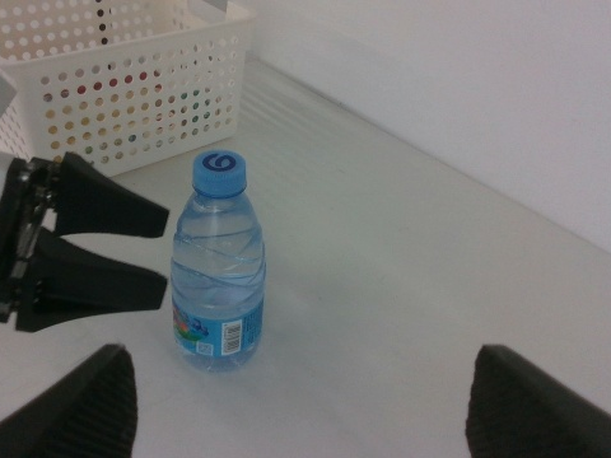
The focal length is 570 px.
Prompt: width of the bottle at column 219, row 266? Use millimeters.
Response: I'd estimate 60 mm.

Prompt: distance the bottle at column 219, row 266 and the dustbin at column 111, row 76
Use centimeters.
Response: About 26 cm.

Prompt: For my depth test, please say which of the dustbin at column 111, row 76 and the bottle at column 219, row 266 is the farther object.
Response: The more distant is the dustbin.

